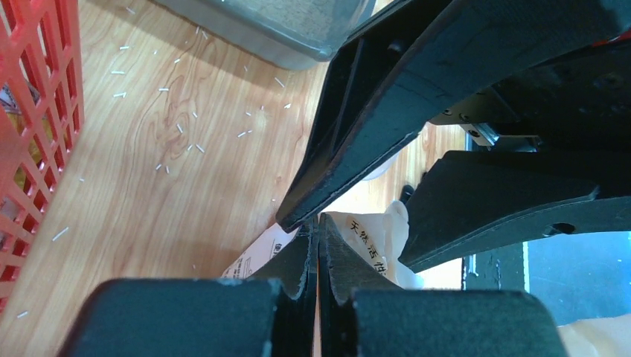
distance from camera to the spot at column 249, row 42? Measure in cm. Close to 31.5 cm.
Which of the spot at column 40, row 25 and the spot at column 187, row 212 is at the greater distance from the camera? Looks like the spot at column 187, row 212.
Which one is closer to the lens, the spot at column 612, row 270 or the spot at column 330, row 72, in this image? The spot at column 330, row 72 is nearer.
